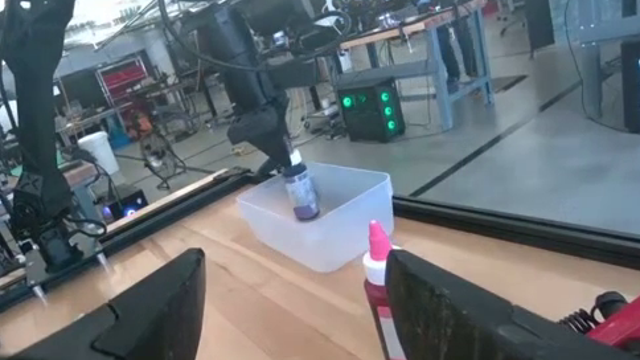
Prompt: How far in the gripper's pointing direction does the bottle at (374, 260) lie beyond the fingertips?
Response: Around 6.0 in.

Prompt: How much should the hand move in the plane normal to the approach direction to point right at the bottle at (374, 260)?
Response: 2.5 in right / 3.1 in down.

